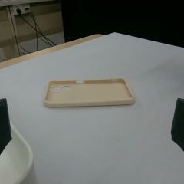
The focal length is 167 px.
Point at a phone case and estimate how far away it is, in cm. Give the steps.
Pixel: (89, 92)
Edges: (45, 94), (131, 91)
Span in pixels = √((131 - 45)² + (94 - 91)²) = 86 px
Real span ≈ 17.7 cm
Depth = focal length × real span / span in pixels = 167 × 17.7 / 86 = 34.4 cm
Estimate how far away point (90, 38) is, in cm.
74.4
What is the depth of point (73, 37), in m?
1.545
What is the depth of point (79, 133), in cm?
25.2
